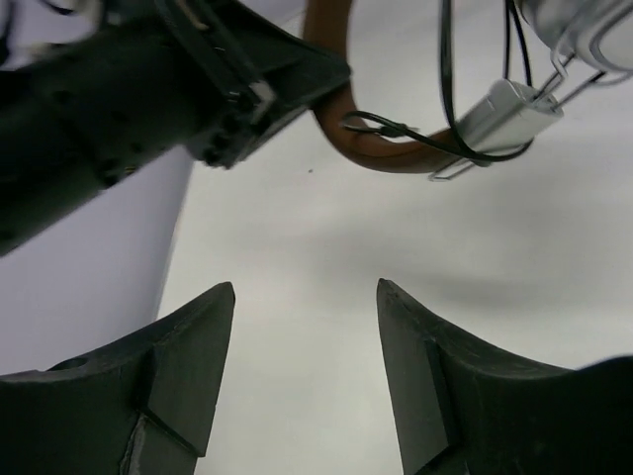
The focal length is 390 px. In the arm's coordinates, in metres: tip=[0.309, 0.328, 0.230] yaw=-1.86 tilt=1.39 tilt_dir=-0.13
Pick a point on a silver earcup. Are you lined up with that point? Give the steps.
Silver earcup: pixel (584, 25)
Spot straight below the gripper: (489, 356)
Error right in the picture ≈ 0.109 m
Error up in the picture ≈ 0.068 m
Picture right, in the arm's axes = (cos(yaw), sin(yaw)) = (cos(-1.86), sin(-1.86)) = (-0.285, -0.958)
Picture up, in the arm's axes = (-sin(yaw), cos(yaw)) = (0.958, -0.285)
Move = error right * picture right + error up * picture up = 0.109 * (-0.285, -0.958) + 0.068 * (0.958, -0.285) = (0.034, -0.124) m
Target = tip + move = (0.309, 0.328) + (0.034, -0.124) = (0.343, 0.204) m
Length of the move = sqrt(0.034^2 + (-0.124)^2) = 0.129 m
Lined up (within 0.02 m)? 0.129 >= 0.02, so no
